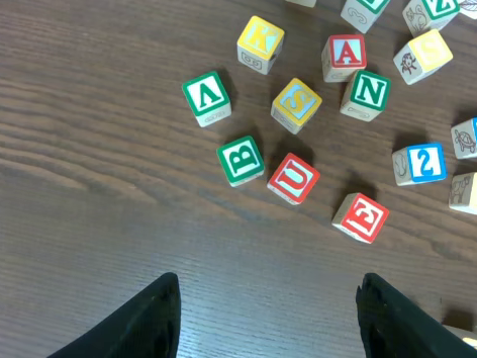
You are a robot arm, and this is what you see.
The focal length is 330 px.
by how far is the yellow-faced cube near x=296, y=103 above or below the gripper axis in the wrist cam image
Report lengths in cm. 0.9 up
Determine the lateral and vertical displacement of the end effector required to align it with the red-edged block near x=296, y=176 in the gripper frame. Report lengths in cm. 2.4 to the right, 4.0 down
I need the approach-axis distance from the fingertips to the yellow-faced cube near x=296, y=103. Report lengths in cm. 19.1
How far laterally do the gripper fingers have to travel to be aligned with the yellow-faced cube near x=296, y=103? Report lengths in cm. 2.5 to the right
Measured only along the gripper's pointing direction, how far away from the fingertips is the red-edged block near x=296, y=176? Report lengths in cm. 15.9
